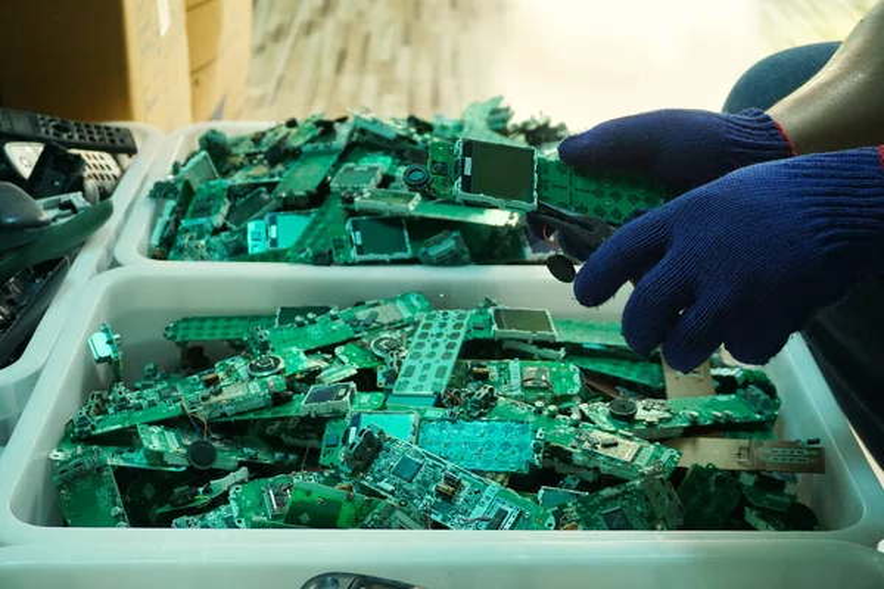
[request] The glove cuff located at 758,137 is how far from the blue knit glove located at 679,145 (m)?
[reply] 0.07 meters.
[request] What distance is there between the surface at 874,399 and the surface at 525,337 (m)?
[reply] 0.32 meters.
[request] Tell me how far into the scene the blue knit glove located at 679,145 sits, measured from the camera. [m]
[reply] 1.15 meters.
